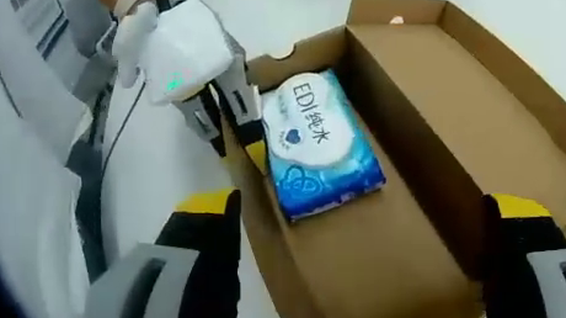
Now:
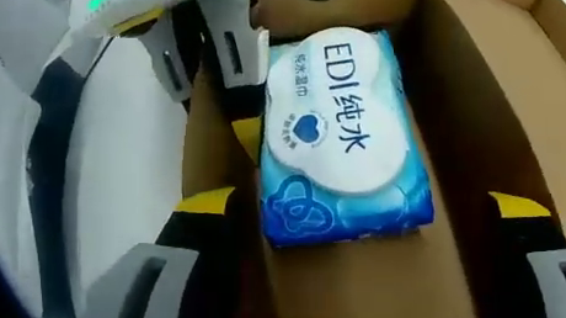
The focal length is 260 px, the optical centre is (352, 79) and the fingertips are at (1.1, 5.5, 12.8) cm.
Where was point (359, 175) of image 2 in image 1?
[327, 155]
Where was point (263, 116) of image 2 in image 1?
[265, 137]
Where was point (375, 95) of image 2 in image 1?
[329, 109]
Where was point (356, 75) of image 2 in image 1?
[315, 101]
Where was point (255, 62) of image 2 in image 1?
[254, 105]
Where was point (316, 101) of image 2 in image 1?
[295, 120]
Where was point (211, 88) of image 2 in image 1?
[230, 127]
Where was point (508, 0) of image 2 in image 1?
[416, 22]
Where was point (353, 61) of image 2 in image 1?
[312, 92]
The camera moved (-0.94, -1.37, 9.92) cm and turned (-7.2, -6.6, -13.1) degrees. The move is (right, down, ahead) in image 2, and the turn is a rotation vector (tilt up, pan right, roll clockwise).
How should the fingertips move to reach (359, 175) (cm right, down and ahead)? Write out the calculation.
Match in image 1: (327, 155)
Lens distortion: small
Without the rotation = (327, 155) rotated by (7.2, 6.6, 13.1) degrees = (345, 116)
Disparity in y = 116 - 175 = -59 px
Pixels from centre = 116 - 79 = 37 px
Depth = (focal length * move down - pixels from centre * move ahead) / disparity = (260 * (-1.37) - 37 * 9.92) / (-59) = (-356.2 - 367.04) / (-59) = -723.24 / (-59) = 12.3 cm
Right of the camera ≈ 0.3 cm
Down from the camera ≈ 4.8 cm
From the fingertips = (right, down, depth) - fingertips = (0.3, 4.8, 12.3) - (1.1, 5.5, 12.8) = (-0.8, -0.7, -0.5) cm
Would closing now pinch that exact spot? yes
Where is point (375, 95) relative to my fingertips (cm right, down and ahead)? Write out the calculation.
Match in image 1: (329, 109)
Lens distortion: small
Without the rotation = (329, 109) rotated by (7.2, 6.6, 13.1) degrees = (356, 74)
Disparity in y = 74 - 95 = -21 px
Pixels from centre = 74 - 79 = -5 px
Depth = (focal length * move down - pixels from centre * move ahead) / disparity = (260 * (-1.37) - (-5) * 9.92) / (-21) = (-356.2 - (-49.6)) / (-21) = -306.6 / (-21) = 14.6 cm
Right of the camera = (x - centre x) * depth / focal length = (375 - 352) * 14.6 / 260 = 1.3 cm
Down from the camera = (y - centre y) * depth / focal length = (95 - 79) * 14.6 / 260 = 0.9 cm
From the fingertips = (right, down, depth) - fingertips = (1.3, 0.9, 14.6) - (1.1, 5.5, 12.8) = (0.2, -4.6, 1.8) cm
Would closing now pinch that exact spot? no
